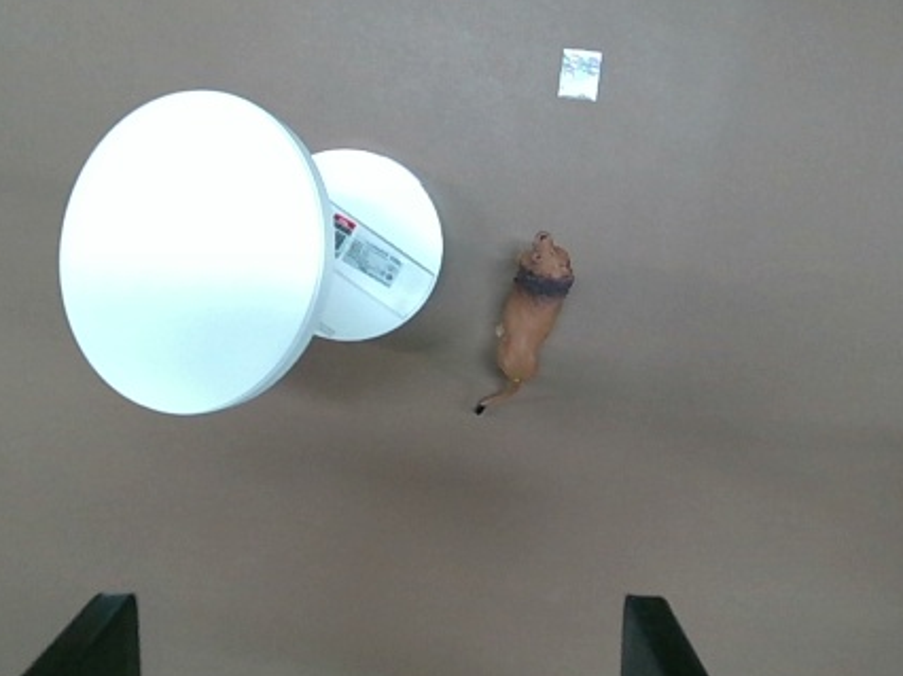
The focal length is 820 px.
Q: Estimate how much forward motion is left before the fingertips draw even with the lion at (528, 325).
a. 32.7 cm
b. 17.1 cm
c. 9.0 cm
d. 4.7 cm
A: a
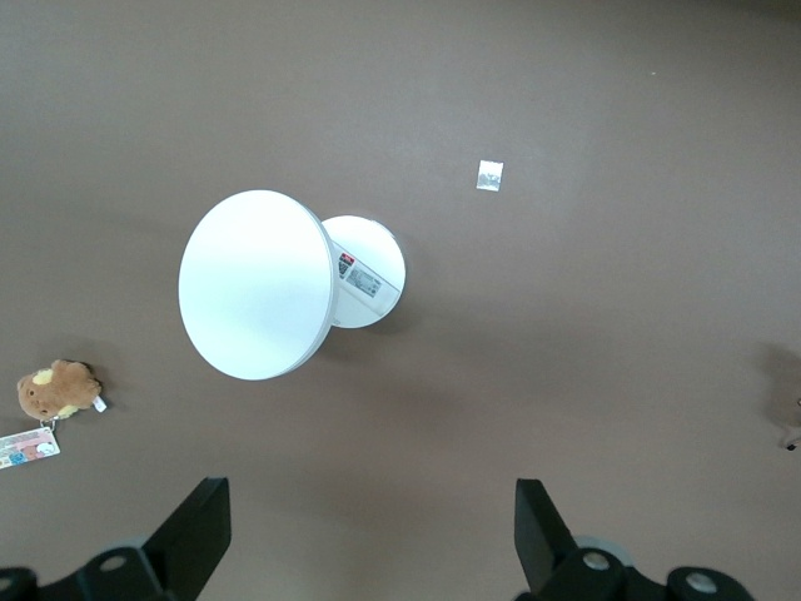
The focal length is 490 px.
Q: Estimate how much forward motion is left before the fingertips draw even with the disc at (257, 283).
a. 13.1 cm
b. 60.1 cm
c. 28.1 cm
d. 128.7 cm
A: a
